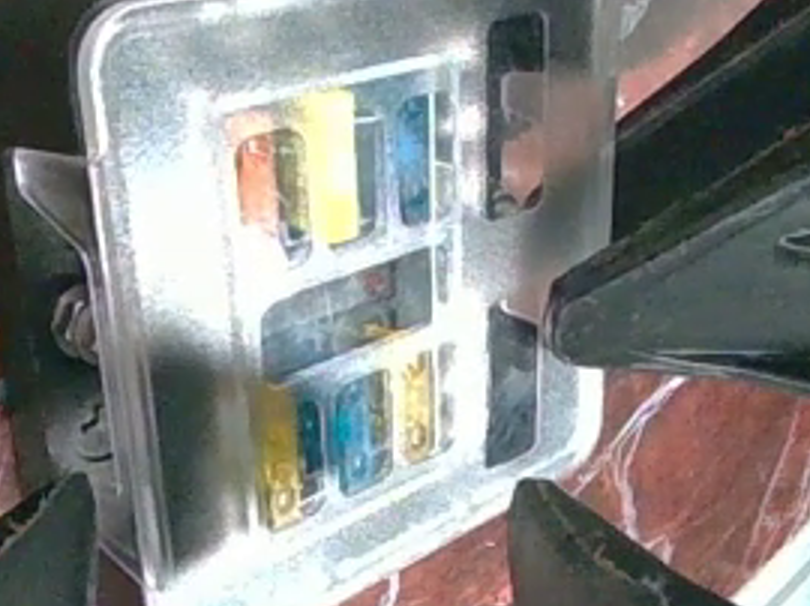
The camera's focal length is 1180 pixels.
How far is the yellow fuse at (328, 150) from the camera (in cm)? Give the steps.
Actual size ≈ 1.8 cm
Edge pixels: (322, 91), (339, 240)
Apparent size = sqrt((339 - 322)^2 + (240 - 91)^2) = 150 px
Distance = focal length * actual size / apparent size = 1180 * 1.8 / 150 = 14.2 cm
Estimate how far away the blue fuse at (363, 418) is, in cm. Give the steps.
Actual size ≈ 1.6 cm
Edge pixels: (363, 376), (363, 487)
Apparent size = 487 - 376 = 111 px
Distance = focal length * actual size / apparent size = 1180 * 1.6 / 111 = 17.0 cm
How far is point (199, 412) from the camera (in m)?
0.139
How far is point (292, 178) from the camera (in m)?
0.139
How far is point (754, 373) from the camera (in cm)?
17.1
